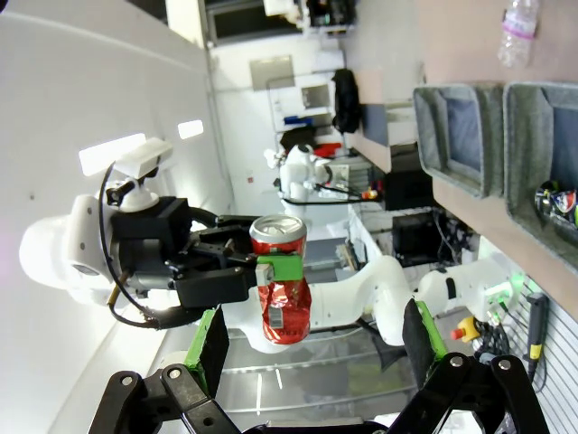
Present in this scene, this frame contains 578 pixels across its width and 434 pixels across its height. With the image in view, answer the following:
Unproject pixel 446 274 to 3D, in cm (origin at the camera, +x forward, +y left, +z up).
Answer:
(79.1, -41.3, -13.1)

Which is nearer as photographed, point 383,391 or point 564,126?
point 564,126

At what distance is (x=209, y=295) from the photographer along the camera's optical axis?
259 mm

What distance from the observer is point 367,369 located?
3.626 m

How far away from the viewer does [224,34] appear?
213.33 inches

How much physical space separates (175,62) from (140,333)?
3.402 meters

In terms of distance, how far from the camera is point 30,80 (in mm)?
1378

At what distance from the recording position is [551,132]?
377 mm

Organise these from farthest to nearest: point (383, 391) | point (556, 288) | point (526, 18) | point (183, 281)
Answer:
point (383, 391), point (556, 288), point (526, 18), point (183, 281)

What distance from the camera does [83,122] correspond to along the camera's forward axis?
1.954 metres

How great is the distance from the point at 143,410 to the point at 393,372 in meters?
4.005

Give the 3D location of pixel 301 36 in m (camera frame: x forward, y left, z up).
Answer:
(5.308, -0.242, 3.347)

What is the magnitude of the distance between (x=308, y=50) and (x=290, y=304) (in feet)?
19.583

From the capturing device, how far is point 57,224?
1.001 feet

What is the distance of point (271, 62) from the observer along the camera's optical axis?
17.888 feet

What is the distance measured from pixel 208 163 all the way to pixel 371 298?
14.477ft

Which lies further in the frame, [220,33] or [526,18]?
[220,33]

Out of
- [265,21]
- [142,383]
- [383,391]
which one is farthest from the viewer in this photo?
[265,21]

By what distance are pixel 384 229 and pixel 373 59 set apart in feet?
7.481

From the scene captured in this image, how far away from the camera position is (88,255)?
0.252m

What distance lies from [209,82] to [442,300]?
572.0 centimetres

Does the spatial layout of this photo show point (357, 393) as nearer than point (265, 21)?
Yes

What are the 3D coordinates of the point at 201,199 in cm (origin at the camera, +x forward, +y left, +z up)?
(432.5, 114.1, 32.6)
